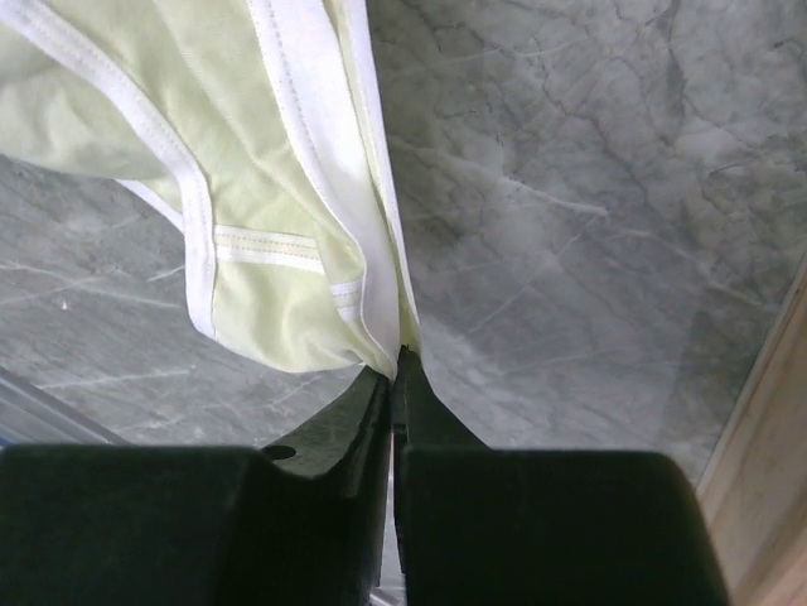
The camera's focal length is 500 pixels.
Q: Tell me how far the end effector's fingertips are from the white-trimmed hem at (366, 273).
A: 3.8 centimeters
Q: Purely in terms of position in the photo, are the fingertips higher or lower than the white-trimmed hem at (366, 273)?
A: lower
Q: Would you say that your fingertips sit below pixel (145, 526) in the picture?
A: no
